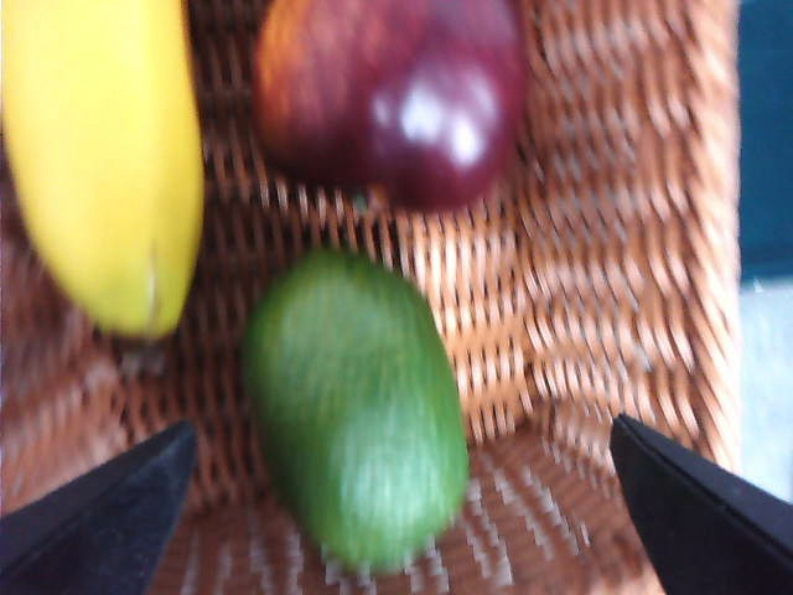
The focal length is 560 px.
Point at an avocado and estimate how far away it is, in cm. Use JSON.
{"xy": [353, 410], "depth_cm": 12.5}
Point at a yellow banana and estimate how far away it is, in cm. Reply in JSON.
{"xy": [104, 160], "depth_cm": 11.6}
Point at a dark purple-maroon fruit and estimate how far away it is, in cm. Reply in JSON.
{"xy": [404, 94], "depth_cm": 11.2}
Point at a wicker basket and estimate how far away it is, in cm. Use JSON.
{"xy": [595, 248], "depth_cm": 16.2}
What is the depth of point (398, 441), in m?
0.125
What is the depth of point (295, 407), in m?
0.127
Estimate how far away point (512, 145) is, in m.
0.134
